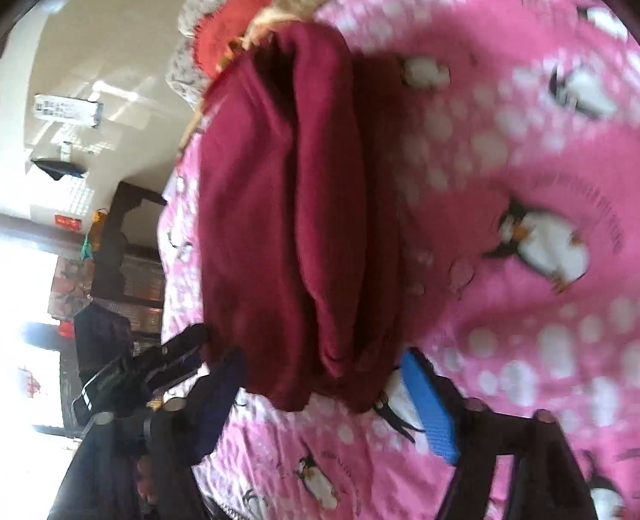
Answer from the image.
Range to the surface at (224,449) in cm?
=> Close to 22 centimetres.
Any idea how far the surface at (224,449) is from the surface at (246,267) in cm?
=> Looks like 22 centimetres.
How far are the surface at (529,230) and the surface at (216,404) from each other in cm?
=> roughly 14 centimetres
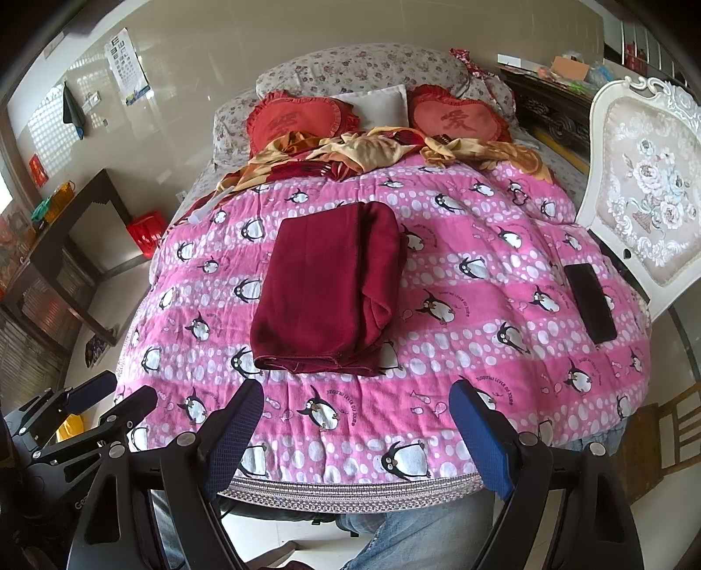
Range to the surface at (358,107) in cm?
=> Close to 75 centimetres.
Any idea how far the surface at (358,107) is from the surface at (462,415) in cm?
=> Looks like 100 centimetres.
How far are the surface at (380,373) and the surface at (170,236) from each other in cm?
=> roughly 58 centimetres
